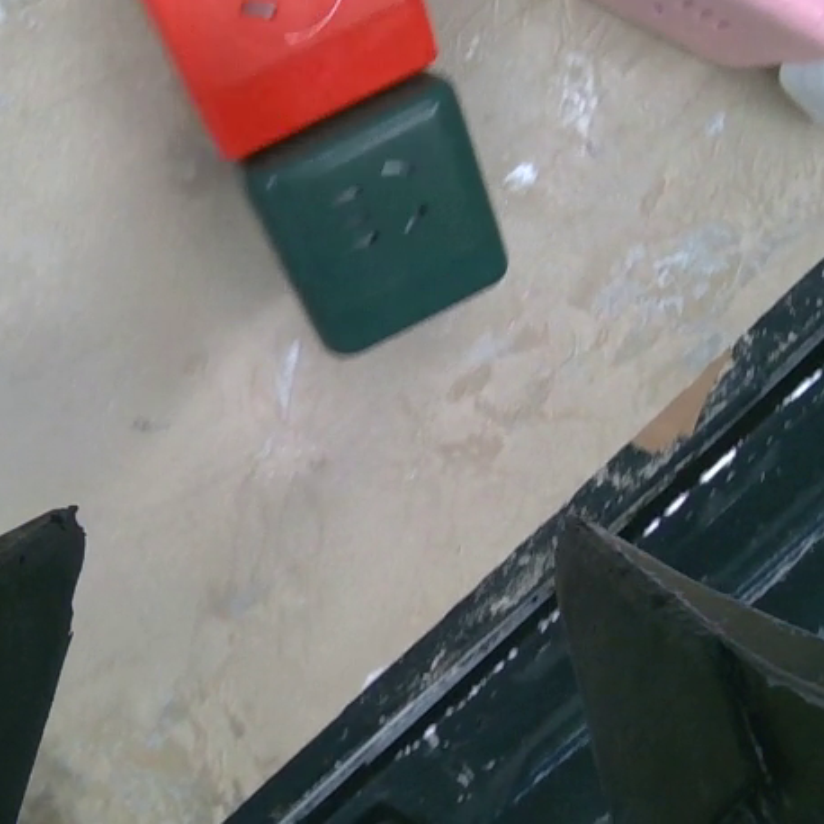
- Considering the pink block at [754, 13] and the dark green cube at [367, 193], which is closer to the gripper's fingertip position?
= dark green cube
- Hey, in this wrist-cam shot, is the red block at [294, 33] down or up from the dark green cube at [367, 193]?
= up
- Would the fingertips go beyond being level with the red block at [294, 33] if the gripper moved 56 mm the way it points? (yes/no)
= no
- Going by the image alone, is the pink block at [754, 13] on the right or the left of the red block at [294, 33]?
= right
